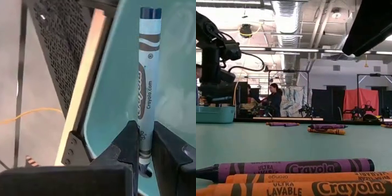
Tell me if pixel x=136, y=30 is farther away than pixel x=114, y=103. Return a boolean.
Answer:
False
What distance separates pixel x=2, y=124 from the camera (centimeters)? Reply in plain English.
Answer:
201.3 cm, roughly.
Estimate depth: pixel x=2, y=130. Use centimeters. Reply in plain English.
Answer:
Roughly 205.1 cm.
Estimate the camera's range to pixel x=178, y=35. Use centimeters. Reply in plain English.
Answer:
That's 13.8 cm.
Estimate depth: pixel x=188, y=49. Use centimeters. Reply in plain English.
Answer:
Somewhere near 13.7 cm.
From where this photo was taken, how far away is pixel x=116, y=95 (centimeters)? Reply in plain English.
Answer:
Looks like 15.7 cm.
